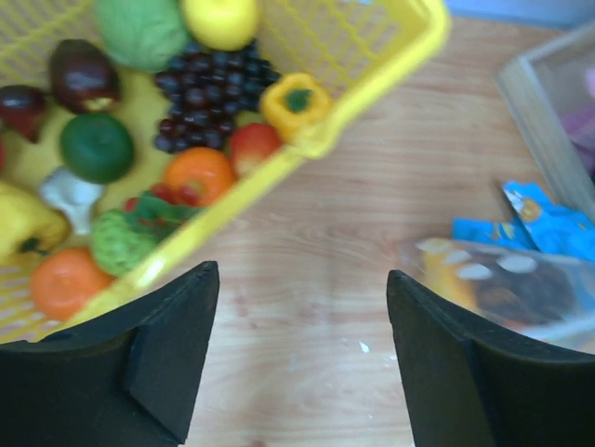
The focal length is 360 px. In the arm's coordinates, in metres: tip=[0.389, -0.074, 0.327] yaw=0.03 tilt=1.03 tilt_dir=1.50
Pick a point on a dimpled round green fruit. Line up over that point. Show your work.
Dimpled round green fruit: pixel (118, 247)
Where the gripper would land: (262, 277)
Gap right in the image ≈ -0.135 m
Gap up in the image ≈ 0.022 m
Image right, in the arm's axes = (cos(yaw), sin(yaw)) = (cos(0.03), sin(0.03)) = (1.000, 0.030)
Image up, in the arm's axes = (-sin(yaw), cos(yaw)) = (-0.030, 1.000)
Move = gap right × image right + gap up × image up = -0.135 × (1.000, 0.030) + 0.022 × (-0.030, 1.000) = (-0.136, 0.018) m
Target = tip + move = (0.389, -0.074) + (-0.136, 0.018) = (0.253, -0.056) m
Length of the move = √((-0.136)² + 0.018²) = 0.137 m
Already lined up (within 0.02 m)? 0.137 ≥ 0.02, so no
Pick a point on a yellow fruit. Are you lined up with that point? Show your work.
Yellow fruit: pixel (224, 25)
Where the gripper would land: (262, 277)
Gap right in the image ≈ -0.055 m
Gap up in the image ≈ 0.254 m
Image right, in the arm's axes = (cos(yaw), sin(yaw)) = (cos(0.03), sin(0.03)) = (1.000, 0.030)
Image up, in the arm's axes = (-sin(yaw), cos(yaw)) = (-0.030, 1.000)
Move = gap right × image right + gap up × image up = -0.055 × (1.000, 0.030) + 0.254 × (-0.030, 1.000) = (-0.063, 0.252) m
Target = tip + move = (0.389, -0.074) + (-0.063, 0.252) = (0.326, 0.178) m
Length of the move = √((-0.063)² + 0.252²) = 0.260 m
Lined up (within 0.02 m)? 0.260 ≥ 0.02, so no
